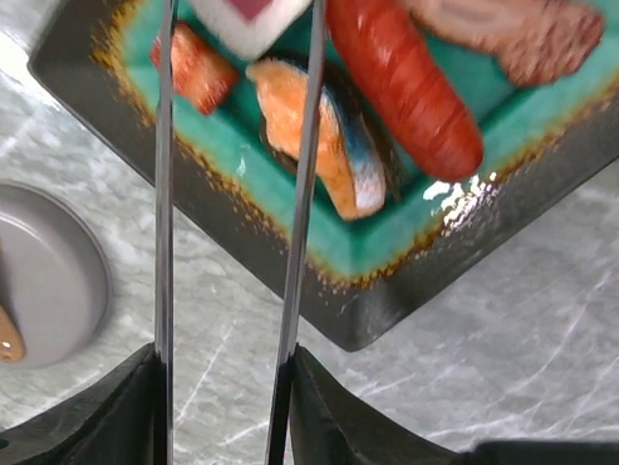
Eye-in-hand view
(1) How broad is the food at (205, 77)?
Solution: around 2.7 centimetres
(2) How far is the food at (205, 77) from where the picture was taken?
Solution: around 19.9 centimetres
